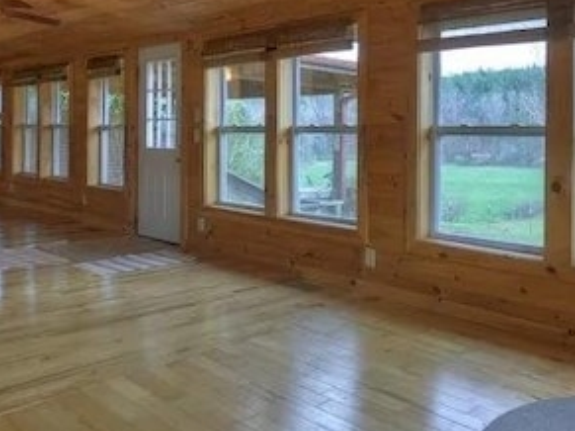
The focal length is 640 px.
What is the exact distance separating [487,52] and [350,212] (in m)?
1.62

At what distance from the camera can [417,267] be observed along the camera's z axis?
4.03m

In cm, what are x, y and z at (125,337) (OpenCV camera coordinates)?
(-83, 64, 372)

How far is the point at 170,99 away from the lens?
662 cm

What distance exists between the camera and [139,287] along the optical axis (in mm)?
4834

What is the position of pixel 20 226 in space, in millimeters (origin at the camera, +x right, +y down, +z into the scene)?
(-2893, 95, 7957)

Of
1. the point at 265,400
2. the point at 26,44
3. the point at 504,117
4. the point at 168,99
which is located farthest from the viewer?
the point at 26,44

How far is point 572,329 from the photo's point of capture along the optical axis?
10.4ft

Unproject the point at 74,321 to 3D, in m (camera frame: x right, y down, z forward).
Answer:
(-1.18, 0.60, 4.05)

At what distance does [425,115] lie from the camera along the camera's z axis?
12.9ft

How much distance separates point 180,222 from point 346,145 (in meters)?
2.33

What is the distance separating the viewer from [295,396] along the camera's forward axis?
9.14 ft

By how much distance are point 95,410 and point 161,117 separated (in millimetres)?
4386

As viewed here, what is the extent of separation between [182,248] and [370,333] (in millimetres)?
3092

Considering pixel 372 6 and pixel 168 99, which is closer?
pixel 372 6

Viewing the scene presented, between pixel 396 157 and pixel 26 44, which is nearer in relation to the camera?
pixel 396 157

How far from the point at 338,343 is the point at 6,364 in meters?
1.55

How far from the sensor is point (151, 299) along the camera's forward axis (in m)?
4.49

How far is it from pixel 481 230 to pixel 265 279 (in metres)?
1.80

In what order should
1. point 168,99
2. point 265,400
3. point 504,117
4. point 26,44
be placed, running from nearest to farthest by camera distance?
point 265,400, point 504,117, point 168,99, point 26,44

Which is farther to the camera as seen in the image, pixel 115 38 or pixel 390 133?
pixel 115 38

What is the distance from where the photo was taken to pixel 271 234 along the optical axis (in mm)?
5322

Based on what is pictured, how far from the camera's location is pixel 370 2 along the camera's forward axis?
13.6ft
